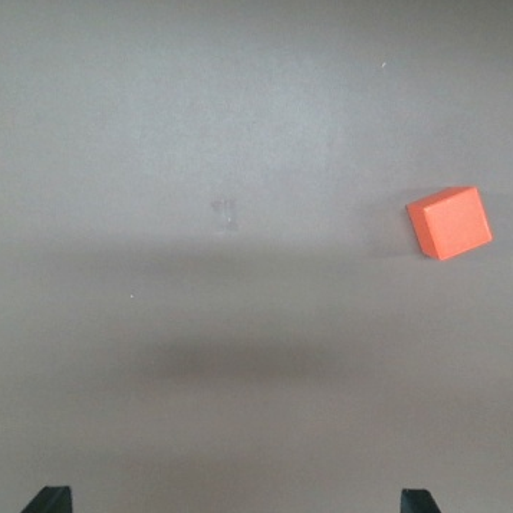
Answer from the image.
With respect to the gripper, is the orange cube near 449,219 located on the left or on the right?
right
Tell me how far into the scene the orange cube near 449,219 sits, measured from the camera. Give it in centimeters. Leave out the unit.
47.2
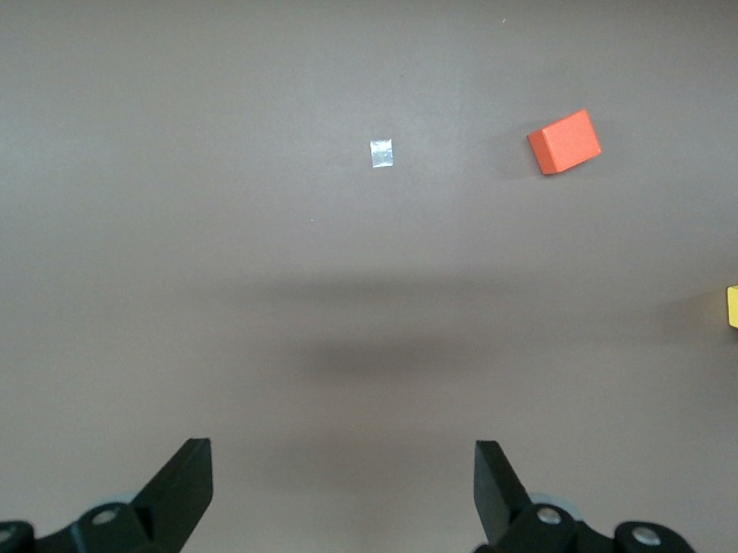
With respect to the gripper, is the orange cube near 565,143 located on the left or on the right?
right
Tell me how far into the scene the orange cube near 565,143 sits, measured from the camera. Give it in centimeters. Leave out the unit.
46.3
